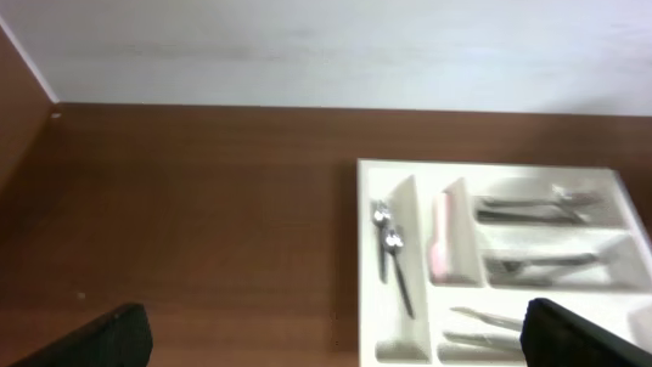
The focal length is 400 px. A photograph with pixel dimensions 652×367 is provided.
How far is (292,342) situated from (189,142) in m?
0.416

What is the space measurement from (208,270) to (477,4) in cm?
59.2

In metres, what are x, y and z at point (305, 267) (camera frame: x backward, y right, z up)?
(-0.604, -0.030, -0.129)

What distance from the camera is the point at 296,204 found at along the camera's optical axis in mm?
669

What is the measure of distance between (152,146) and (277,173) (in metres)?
0.245

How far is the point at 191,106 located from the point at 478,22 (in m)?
0.560

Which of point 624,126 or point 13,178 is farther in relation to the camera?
point 624,126

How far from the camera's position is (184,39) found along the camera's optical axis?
0.689 meters

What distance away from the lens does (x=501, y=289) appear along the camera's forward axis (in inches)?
21.08

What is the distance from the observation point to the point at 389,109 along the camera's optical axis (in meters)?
0.801

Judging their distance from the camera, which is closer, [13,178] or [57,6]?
[57,6]

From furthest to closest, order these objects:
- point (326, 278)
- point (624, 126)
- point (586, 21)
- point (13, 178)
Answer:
point (624, 126)
point (13, 178)
point (586, 21)
point (326, 278)

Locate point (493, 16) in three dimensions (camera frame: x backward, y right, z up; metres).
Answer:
(-0.634, 0.274, 0.274)

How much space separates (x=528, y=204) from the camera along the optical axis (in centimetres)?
66.3

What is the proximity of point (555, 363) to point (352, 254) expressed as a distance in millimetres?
540

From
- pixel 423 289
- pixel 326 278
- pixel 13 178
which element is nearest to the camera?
pixel 423 289

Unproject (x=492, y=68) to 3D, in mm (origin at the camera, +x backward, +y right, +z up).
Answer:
(-718, 307, 213)

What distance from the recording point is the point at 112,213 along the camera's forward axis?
2.164ft

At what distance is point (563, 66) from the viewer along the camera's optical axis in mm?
708

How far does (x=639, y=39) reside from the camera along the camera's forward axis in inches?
25.83

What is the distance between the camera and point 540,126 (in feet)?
2.543

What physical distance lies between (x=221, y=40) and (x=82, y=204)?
36.4 cm

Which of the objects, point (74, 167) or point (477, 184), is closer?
point (477, 184)
